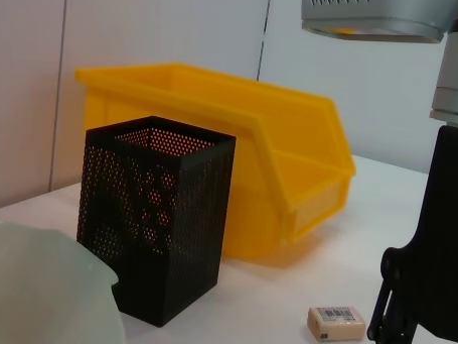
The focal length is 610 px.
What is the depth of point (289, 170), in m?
0.580
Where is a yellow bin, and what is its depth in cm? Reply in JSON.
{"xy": [294, 169], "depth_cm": 57.9}
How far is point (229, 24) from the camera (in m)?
0.828
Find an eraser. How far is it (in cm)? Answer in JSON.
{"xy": [329, 323], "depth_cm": 39.5}
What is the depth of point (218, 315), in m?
0.409
